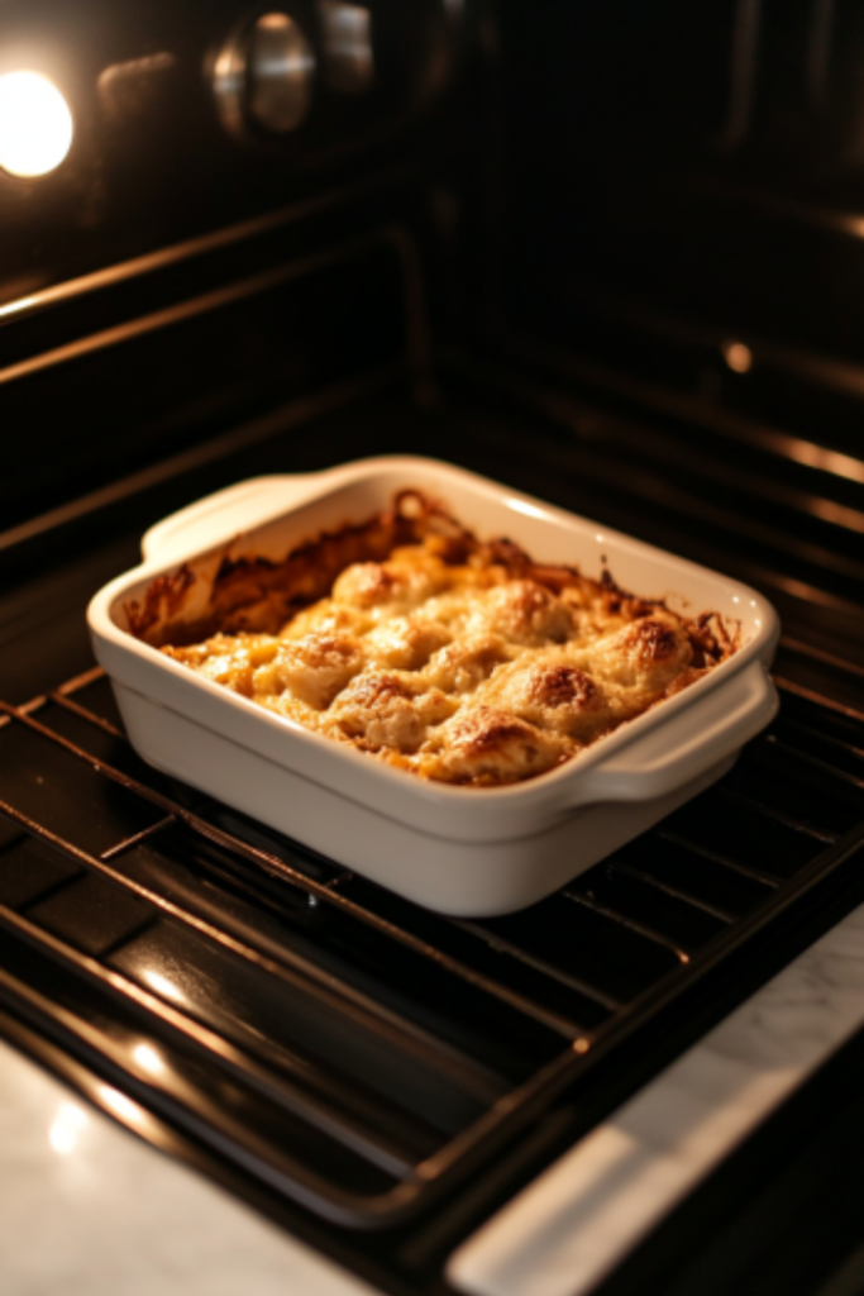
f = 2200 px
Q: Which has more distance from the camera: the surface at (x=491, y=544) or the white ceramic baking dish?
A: the surface at (x=491, y=544)
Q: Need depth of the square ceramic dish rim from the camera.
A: 29.9 inches
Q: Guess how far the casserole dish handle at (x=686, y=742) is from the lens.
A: 30.7 inches
